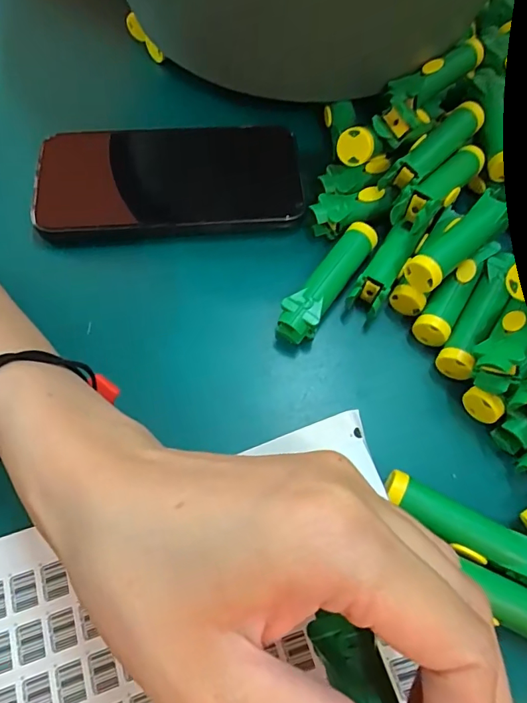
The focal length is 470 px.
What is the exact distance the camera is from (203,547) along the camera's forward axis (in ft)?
0.37

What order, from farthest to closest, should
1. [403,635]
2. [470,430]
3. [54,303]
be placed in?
[54,303]
[470,430]
[403,635]

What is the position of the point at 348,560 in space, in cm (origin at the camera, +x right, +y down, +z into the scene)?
(1.9, 4.6, 10.5)

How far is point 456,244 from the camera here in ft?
0.83

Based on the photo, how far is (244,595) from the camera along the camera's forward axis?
4.25 inches

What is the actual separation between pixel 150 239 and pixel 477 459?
0.22 meters

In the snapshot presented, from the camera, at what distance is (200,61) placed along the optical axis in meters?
0.31

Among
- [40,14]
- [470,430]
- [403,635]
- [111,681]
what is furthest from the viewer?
[40,14]

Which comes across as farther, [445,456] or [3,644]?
[445,456]

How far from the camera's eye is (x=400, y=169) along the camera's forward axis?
0.892 ft

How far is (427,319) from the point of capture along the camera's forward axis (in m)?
0.25

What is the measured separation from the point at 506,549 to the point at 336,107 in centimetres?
28.0

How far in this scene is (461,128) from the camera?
28.5 centimetres

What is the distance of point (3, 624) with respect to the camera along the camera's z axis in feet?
0.65

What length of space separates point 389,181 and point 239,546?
0.768 ft

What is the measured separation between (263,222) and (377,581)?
221 millimetres

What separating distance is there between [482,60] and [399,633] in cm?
35.7

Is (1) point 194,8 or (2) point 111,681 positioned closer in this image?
(2) point 111,681

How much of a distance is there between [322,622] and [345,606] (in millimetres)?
55

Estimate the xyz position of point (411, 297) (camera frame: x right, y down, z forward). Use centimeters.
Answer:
(8.1, -3.0, 25.8)

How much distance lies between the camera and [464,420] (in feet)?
0.83

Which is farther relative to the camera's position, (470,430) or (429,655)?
(470,430)

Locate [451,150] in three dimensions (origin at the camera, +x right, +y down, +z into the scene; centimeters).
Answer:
(11.3, -12.1, 28.5)
